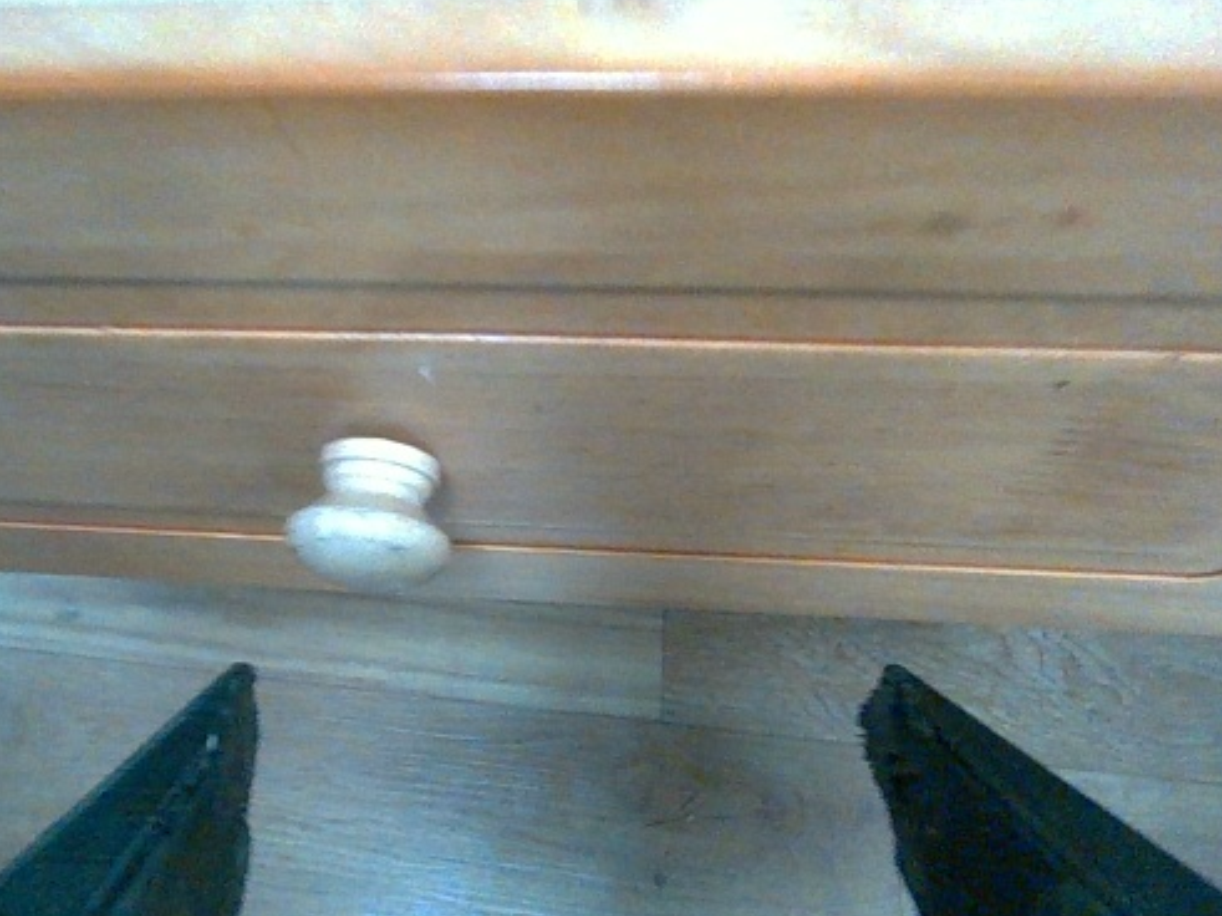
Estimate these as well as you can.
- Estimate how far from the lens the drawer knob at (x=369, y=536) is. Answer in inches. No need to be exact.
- Approximately 6 in.
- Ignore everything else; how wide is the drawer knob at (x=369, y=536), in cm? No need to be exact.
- About 2 cm.
